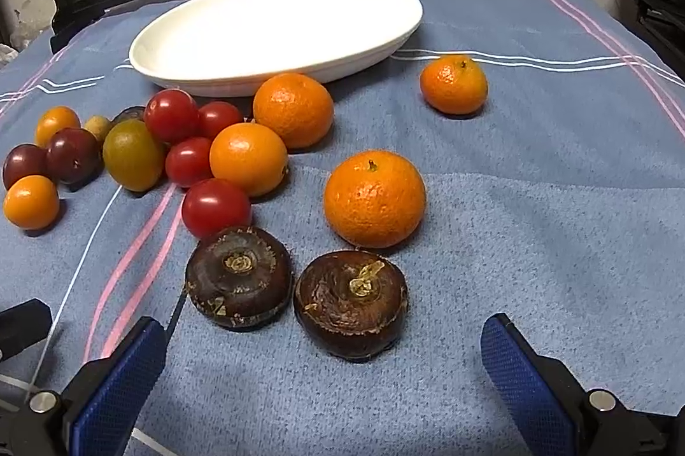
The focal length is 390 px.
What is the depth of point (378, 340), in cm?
13.0
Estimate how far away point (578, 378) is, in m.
0.115
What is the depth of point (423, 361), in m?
0.133
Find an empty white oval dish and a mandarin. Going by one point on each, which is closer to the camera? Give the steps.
Empty white oval dish: at (272, 29), depth: about 34.9 cm
Mandarin: at (374, 199), depth: about 15.4 cm
Depths: 15.4 < 34.9
Closer: mandarin
